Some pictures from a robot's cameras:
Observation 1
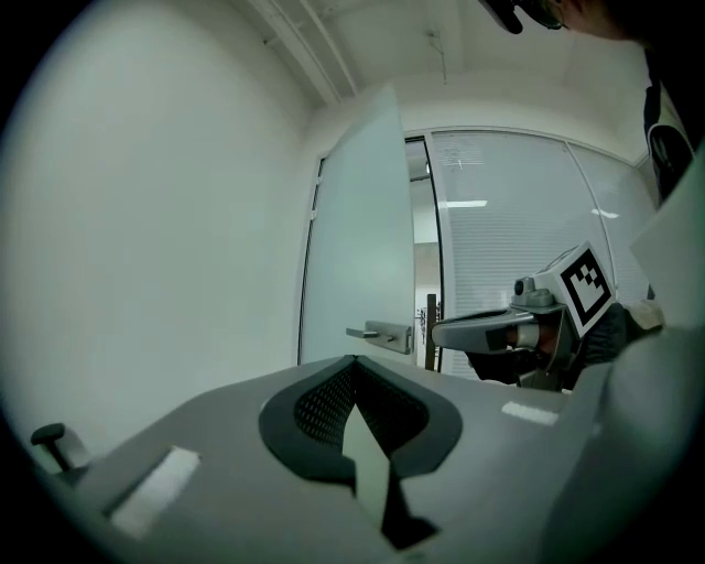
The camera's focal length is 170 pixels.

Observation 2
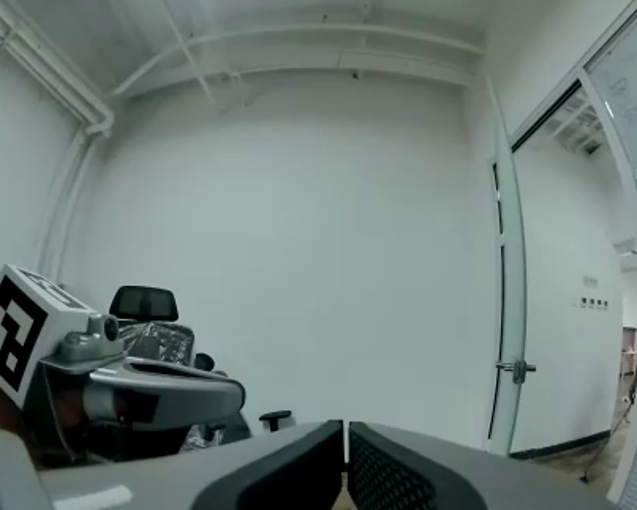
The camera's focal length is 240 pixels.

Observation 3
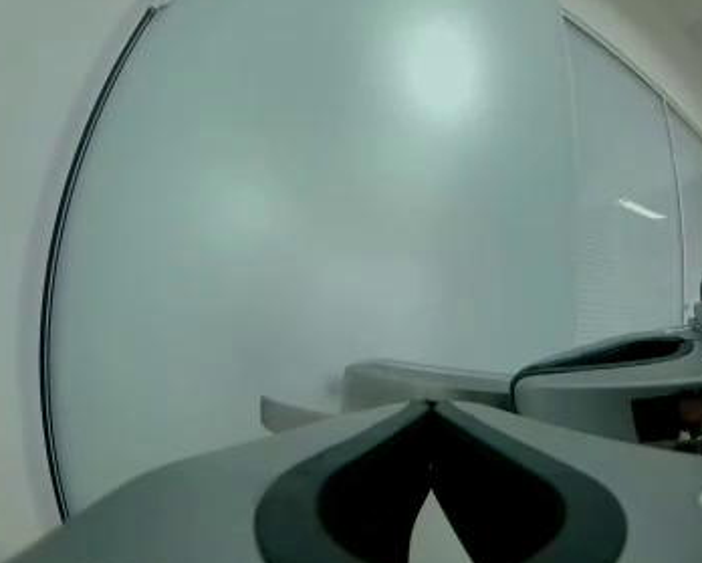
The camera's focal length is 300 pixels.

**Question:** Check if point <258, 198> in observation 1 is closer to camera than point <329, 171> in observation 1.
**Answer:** yes

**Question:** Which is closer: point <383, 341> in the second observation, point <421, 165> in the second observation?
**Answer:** point <383, 341> in the second observation

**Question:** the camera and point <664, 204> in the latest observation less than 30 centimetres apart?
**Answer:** no

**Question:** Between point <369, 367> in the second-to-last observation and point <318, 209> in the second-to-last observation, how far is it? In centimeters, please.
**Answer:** 112.7

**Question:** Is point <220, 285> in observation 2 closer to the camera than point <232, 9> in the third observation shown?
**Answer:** no

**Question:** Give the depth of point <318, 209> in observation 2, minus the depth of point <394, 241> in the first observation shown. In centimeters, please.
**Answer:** 123.7

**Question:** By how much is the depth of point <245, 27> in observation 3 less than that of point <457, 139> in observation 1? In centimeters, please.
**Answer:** 31.1

